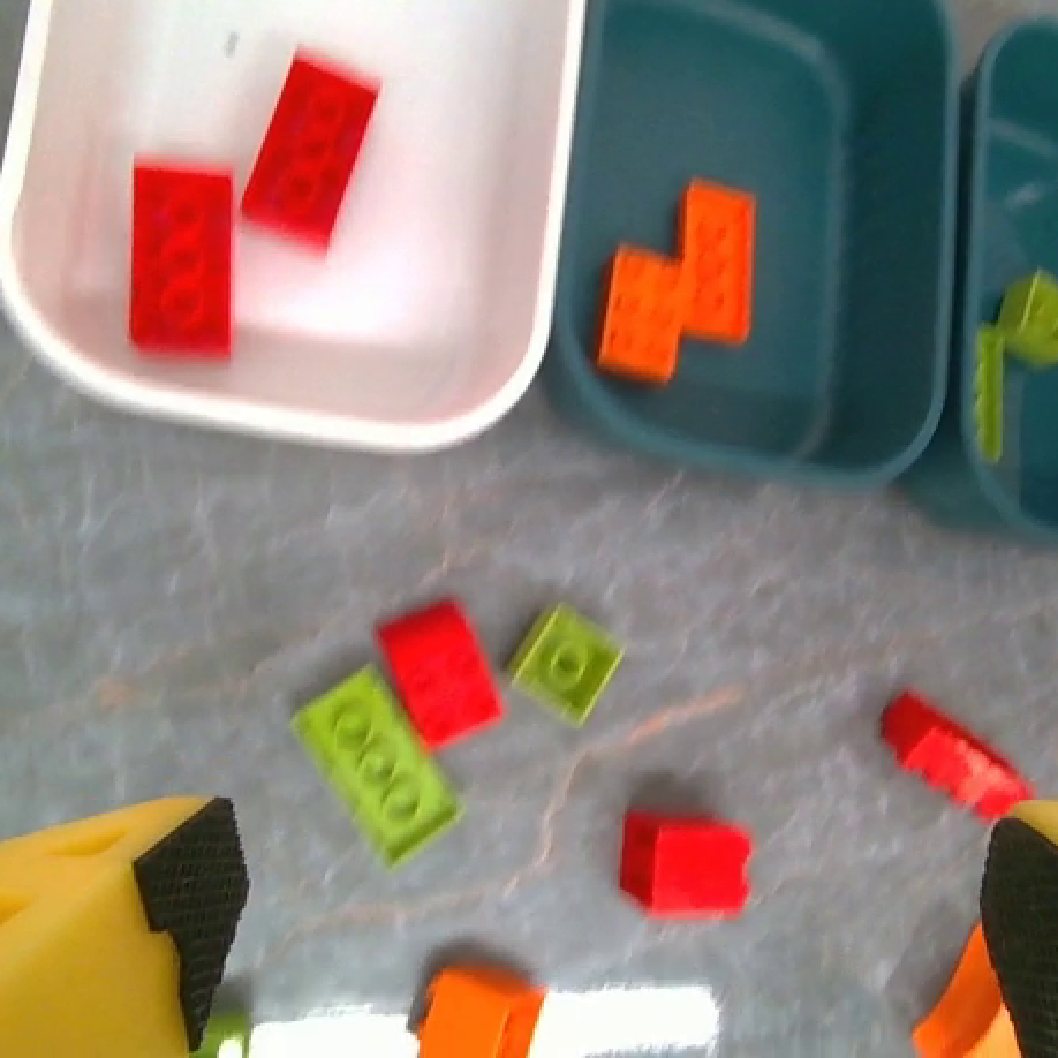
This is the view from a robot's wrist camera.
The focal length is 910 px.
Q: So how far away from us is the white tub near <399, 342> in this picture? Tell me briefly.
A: Somewhere near 34.8 cm.
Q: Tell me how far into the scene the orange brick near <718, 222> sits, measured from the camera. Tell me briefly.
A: It's 39.1 cm away.
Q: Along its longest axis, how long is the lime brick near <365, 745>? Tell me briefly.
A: Looks like 6.4 cm.
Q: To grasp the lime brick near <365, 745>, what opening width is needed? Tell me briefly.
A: About 3.1 cm, judging by the image.
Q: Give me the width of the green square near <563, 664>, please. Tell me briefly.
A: Somewhere near 3.4 cm.
